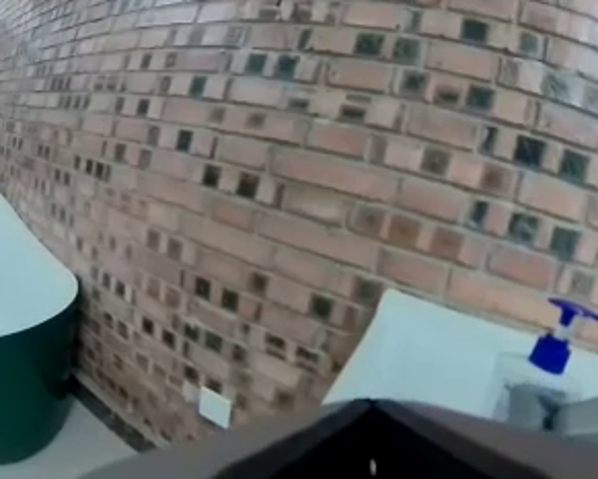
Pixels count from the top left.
[request] Estimate depth: the spot at pixel column 303, row 282. A rough figure will do.
[reply] The spot at pixel column 303, row 282 sits about 0.57 meters away.
[request] Estimate how far from the lens the spot at pixel column 531, row 44 is. A rough figure will do.
[reply] The spot at pixel column 531, row 44 sits about 0.37 meters away.
[request] How much distance separates the camera from the spot at pixel column 500, row 87? A rough figure will do.
[reply] The spot at pixel column 500, row 87 sits about 0.40 meters away.
[request] How far off is the spot at pixel column 465, row 280 from whoever took this picture? A rough figure will do.
[reply] I'd estimate 0.45 meters.
[request] Is the spot at pixel column 391, row 136 further back in the scene than the spot at pixel column 407, row 426? Return a boolean.
[reply] True
[request] How far is the spot at pixel column 477, row 60 from where the picture was taken? A rough figure will do.
[reply] About 0.41 meters.
[request] what is distance between the spot at pixel column 477, row 60 and the spot at pixel column 407, row 426
A rough figure will do.
[reply] Somewhere around 0.54 meters.
